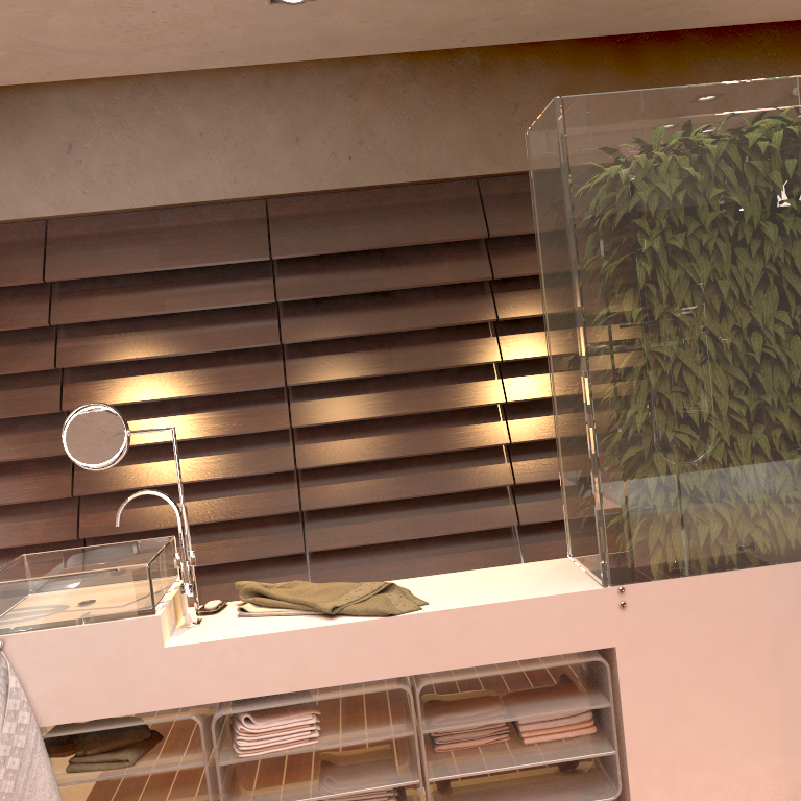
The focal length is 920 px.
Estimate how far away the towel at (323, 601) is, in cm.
243.2
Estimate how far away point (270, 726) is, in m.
2.286
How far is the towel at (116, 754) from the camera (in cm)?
233.3
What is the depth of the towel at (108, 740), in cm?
237.5
